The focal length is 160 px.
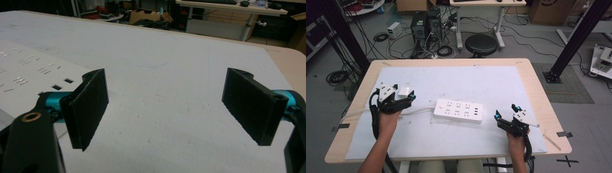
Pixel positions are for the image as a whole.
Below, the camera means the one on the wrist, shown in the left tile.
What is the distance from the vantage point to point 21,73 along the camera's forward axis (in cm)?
17.4

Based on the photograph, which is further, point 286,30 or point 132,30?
point 286,30

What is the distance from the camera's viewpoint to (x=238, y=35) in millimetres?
1693

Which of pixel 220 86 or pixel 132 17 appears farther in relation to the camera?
pixel 132 17

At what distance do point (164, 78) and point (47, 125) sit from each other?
0.631 feet

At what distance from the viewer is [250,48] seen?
360 millimetres

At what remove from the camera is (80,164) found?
0.416 ft

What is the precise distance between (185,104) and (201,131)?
4.2 centimetres

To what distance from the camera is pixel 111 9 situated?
2.742 m

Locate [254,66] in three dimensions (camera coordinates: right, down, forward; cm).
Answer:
(18.6, -3.7, 28.4)

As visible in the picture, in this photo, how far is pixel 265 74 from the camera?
0.264 meters

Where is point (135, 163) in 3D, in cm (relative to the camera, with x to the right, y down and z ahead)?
(-1.4, 6.4, 13.0)

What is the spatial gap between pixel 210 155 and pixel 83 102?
0.119 meters

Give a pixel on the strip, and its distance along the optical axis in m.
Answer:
(21, 80), 0.164 m

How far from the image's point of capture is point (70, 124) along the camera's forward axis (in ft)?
0.230

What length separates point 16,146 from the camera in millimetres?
47

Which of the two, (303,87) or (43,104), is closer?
(43,104)

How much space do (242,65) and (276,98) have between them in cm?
24.5
